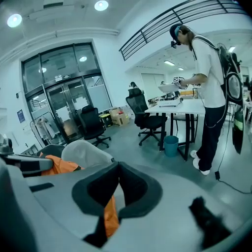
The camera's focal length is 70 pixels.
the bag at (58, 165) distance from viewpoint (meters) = 0.13
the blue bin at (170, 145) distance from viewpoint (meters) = 0.93
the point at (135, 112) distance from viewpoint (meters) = 1.50
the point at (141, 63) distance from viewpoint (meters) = 3.24
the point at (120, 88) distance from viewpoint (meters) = 3.32
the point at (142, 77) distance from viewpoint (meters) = 4.07
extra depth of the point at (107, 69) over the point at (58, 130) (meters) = 0.56
